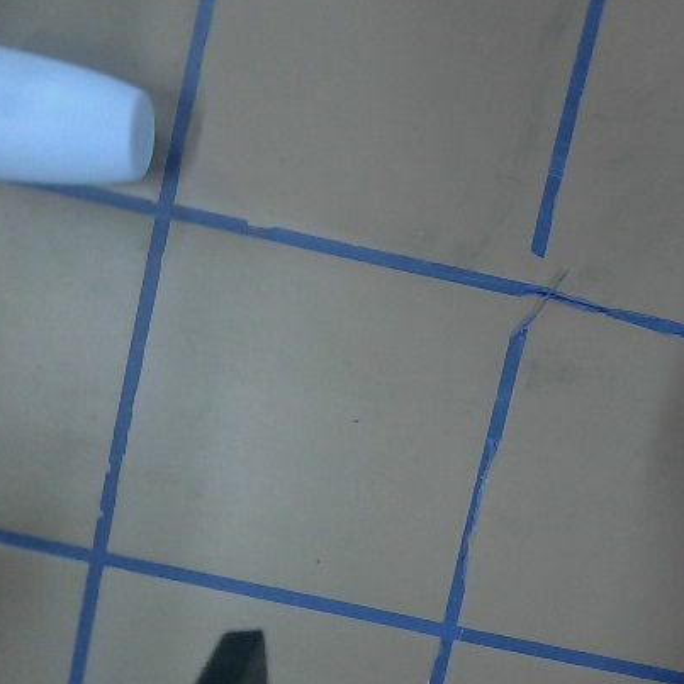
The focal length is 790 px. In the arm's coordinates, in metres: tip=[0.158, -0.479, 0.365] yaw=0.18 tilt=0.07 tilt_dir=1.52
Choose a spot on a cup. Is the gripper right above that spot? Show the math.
Cup: at (19, 116)
Spot straight below the gripper: (457, 428)
Gap right in the image ≈ -0.243 m
Gap up in the image ≈ 0.190 m
Image right, in the arm's axes = (cos(yaw), sin(yaw)) = (cos(0.18), sin(0.18)) = (0.984, 0.179)
Image up, in the arm's axes = (-sin(yaw), cos(yaw)) = (-0.179, 0.984)
Move = gap right × image right + gap up × image up = -0.243 × (0.984, 0.179) + 0.190 × (-0.179, 0.984) = (-0.273, 0.143) m
Goal = tip + move = (0.158, -0.479) + (-0.273, 0.143) = (-0.115, -0.336) m
Distance to move = √((-0.273)² + 0.143²) = 0.308 m
Lined up (within 0.02 m)? 0.308 ≥ 0.02, so no
